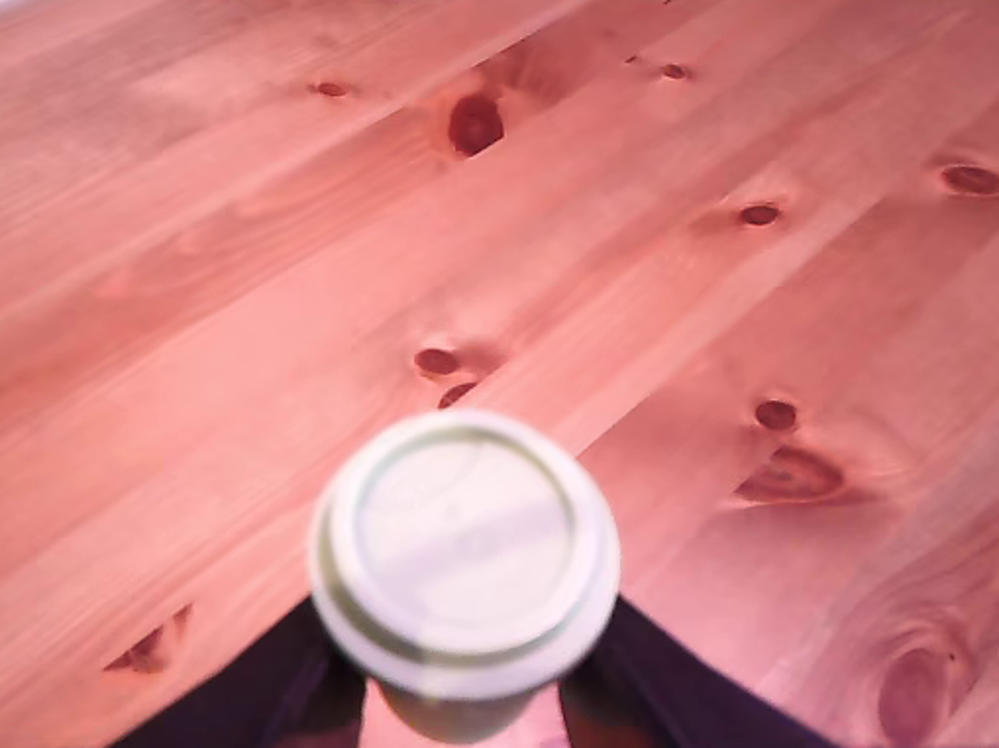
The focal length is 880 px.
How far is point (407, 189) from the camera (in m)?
0.40
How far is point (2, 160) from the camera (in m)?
0.40
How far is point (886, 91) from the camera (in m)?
0.45
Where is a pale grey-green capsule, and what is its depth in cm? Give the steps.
Position in the image: (464, 552)
Opposite edges: (352, 661), (575, 460)
Apparent size = √((575 − 352)² + (661 − 460)²) = 300 px
Physical size ≈ 3.2 cm
Distance from the camera = focal length × physical size ÷ apparent size = 880 × 3.2 ÷ 300 = 9.4 cm
